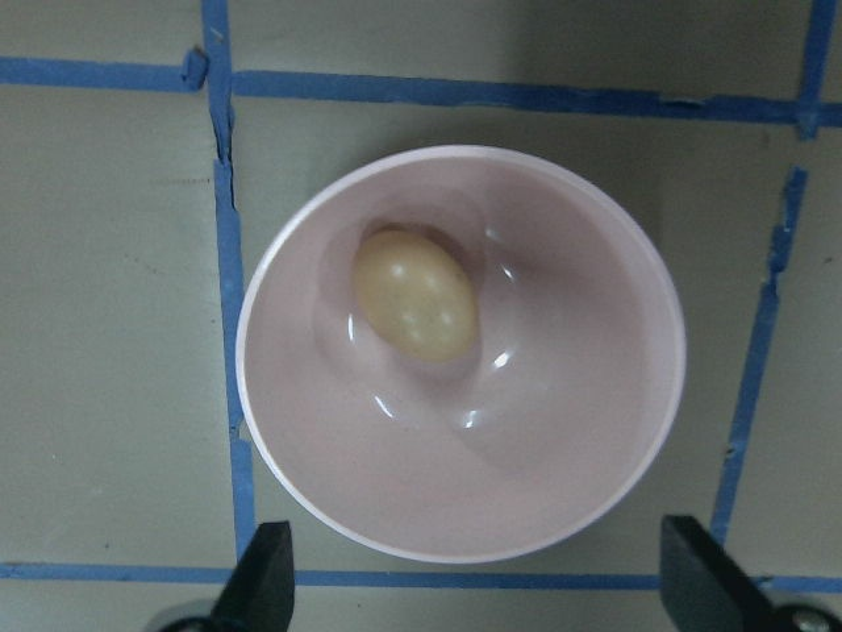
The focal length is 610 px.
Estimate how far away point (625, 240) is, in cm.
20.3
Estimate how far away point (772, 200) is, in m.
0.25
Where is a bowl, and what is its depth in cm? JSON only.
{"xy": [483, 454], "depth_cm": 25.9}
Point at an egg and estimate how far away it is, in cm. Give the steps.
Position in the image: (416, 296)
Endpoints: (362, 243), (467, 349)
Span in pixels = sqrt((467 - 362)**2 + (349 - 243)**2) = 149 px
Physical span ~ 5.7 cm
Depth = focal length * physical span / span in pixels = 610 * 5.7 / 149 = 23.3 cm
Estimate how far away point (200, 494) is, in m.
0.29
